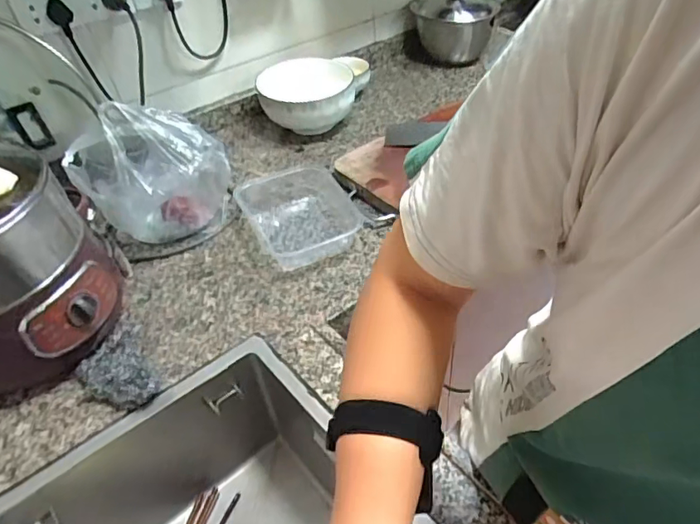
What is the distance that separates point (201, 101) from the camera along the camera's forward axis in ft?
3.594

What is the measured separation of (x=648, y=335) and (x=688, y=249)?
49 millimetres

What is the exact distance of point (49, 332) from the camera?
62.1 centimetres

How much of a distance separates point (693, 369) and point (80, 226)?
71.1 cm

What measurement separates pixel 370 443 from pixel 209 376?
0.400m

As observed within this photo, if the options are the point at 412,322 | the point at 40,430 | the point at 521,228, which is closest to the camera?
the point at 521,228

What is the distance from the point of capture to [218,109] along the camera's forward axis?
3.684 ft

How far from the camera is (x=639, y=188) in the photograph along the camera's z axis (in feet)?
0.690

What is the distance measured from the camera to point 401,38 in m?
1.309

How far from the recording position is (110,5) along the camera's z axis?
36.00 inches

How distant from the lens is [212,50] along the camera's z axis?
3.462ft

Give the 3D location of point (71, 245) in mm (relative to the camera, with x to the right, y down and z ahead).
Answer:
(-347, -19, 686)

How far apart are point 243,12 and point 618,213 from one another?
3.305 feet

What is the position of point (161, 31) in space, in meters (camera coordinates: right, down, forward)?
(-0.335, -0.416, 0.983)

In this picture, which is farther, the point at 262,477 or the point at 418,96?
the point at 418,96

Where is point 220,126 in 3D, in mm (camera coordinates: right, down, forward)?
(-273, -289, 1145)

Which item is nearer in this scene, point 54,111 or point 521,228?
point 521,228

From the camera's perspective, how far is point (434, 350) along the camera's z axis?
0.340 m

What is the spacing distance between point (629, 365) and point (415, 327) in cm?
13.5

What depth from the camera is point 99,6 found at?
90.4 centimetres

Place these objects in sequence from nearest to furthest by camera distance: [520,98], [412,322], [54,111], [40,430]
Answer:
[520,98], [412,322], [40,430], [54,111]

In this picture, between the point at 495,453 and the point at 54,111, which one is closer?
the point at 495,453

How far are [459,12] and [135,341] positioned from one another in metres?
0.991
